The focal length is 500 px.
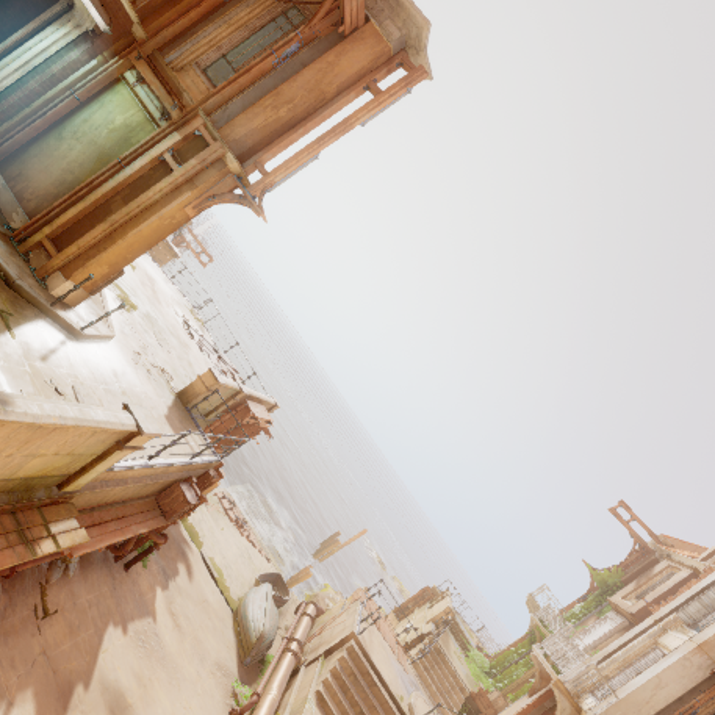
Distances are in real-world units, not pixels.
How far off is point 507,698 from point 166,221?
27.3m

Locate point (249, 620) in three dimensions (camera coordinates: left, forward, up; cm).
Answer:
(375, 1670, -892)

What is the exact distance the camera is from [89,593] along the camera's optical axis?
9.67 meters

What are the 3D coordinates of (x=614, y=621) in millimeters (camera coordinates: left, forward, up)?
(-13178, 27373, -13809)

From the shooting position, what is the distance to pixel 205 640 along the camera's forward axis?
1432 centimetres

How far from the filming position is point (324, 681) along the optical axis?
14.9 meters

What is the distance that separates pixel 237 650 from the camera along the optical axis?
15756 mm

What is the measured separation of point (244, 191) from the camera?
9.76m

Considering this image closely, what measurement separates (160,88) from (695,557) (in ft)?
106

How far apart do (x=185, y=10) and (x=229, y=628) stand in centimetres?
1732

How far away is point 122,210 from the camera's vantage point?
369 inches

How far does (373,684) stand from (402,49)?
17796mm

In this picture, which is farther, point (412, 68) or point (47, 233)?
point (412, 68)

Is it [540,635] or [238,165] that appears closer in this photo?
[238,165]

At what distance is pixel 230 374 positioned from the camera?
22.5m

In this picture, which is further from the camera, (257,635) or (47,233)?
(257,635)

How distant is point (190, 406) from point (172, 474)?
3.24 m

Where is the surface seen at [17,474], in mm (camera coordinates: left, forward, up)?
(4041, 5591, -1392)

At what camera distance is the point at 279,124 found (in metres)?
9.99

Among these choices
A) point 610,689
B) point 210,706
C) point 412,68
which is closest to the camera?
point 412,68

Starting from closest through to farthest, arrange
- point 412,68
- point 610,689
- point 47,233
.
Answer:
point 47,233 → point 412,68 → point 610,689

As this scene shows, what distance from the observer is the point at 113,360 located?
10720mm

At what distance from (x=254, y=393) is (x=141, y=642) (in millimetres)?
8358
